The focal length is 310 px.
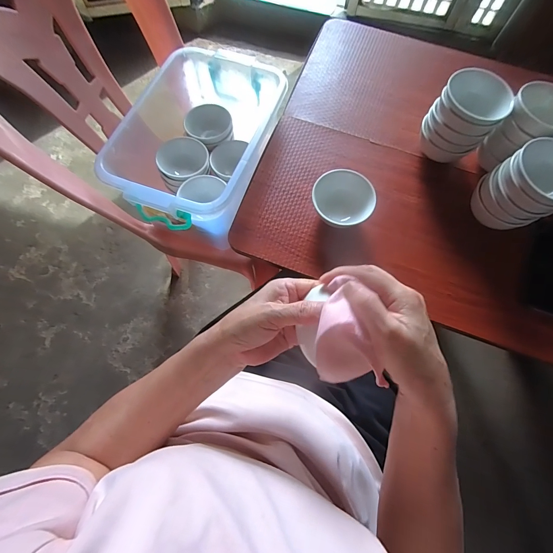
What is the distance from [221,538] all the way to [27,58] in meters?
0.619

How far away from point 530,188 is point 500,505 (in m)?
0.913

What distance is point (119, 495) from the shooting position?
21.0 centimetres

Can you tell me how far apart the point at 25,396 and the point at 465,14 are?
1.932 meters

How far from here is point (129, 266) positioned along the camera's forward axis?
1.042 metres

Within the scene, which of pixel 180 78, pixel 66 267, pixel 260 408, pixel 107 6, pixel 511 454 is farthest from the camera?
pixel 107 6

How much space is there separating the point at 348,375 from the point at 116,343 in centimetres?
89.9

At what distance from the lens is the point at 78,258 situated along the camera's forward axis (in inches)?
41.78

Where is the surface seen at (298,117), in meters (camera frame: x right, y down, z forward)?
(0.042, -0.300, 0.578)

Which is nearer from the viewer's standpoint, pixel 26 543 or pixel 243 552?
pixel 26 543

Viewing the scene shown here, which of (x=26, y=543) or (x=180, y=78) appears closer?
(x=26, y=543)

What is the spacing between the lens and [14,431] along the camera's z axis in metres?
0.854

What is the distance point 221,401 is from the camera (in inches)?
14.53

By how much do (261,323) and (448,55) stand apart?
709 millimetres

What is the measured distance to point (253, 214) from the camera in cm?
52.2

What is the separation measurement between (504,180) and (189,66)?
22.59 inches

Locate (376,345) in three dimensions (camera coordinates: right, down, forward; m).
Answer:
(0.085, 0.059, 0.259)

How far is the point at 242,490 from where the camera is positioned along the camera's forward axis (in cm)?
24.5

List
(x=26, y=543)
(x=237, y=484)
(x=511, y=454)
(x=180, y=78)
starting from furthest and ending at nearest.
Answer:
(x=511, y=454), (x=180, y=78), (x=237, y=484), (x=26, y=543)

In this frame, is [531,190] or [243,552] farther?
[531,190]

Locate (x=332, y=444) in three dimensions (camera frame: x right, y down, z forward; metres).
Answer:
(0.066, 0.199, 0.363)

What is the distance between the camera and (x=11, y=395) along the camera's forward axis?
2.892 feet

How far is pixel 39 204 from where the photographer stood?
1068 mm
